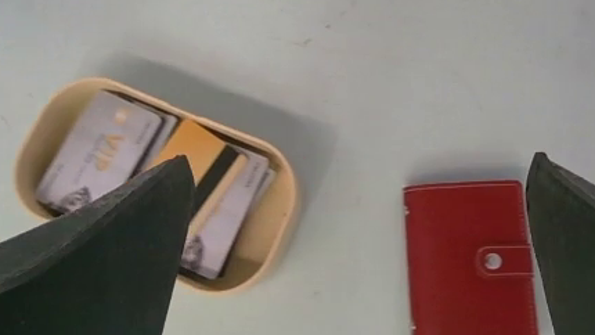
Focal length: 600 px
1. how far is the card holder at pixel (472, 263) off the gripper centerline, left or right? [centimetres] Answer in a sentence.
The arm's lateral step to align the jaws with the card holder at pixel (472, 263) is 7.0 centimetres right.
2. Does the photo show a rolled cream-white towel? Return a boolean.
false
